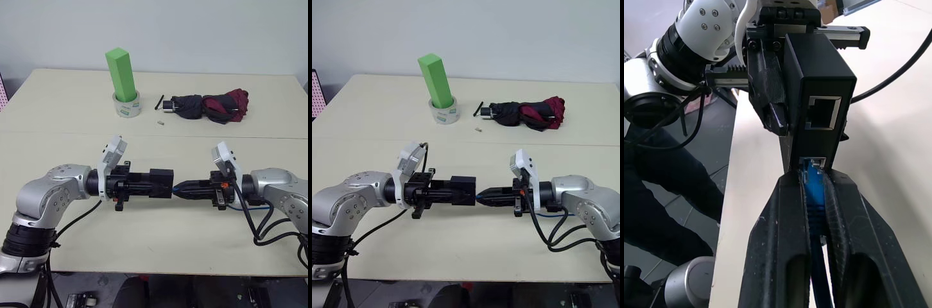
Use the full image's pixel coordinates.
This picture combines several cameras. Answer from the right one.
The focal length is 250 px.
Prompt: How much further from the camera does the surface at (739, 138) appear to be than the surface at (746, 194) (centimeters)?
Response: about 8.7 cm

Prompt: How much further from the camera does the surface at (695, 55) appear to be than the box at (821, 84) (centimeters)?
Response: about 16.2 cm

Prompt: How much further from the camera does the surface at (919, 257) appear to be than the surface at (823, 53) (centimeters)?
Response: about 7.8 cm

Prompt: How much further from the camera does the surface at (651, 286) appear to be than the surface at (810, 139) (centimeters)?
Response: about 32.4 cm

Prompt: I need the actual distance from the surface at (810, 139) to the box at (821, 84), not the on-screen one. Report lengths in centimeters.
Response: about 2.0 cm

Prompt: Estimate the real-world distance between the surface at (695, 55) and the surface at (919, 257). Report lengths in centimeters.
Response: about 24.9 cm

